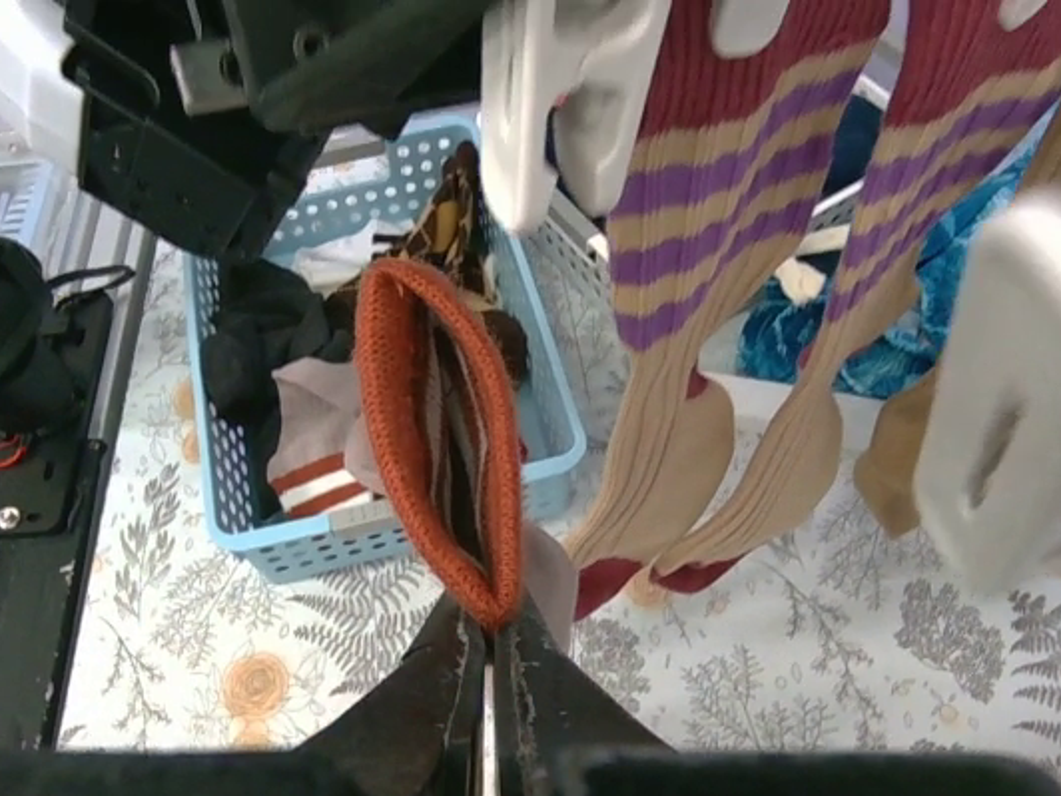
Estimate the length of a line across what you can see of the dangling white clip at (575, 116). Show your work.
Actual span ≈ 2.2 cm
Edge pixels: (481, 116), (639, 116)
Apparent span = 639 - 481 = 158 px
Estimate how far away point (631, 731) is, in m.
0.084
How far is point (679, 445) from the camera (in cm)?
31.2
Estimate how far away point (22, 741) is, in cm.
49.7
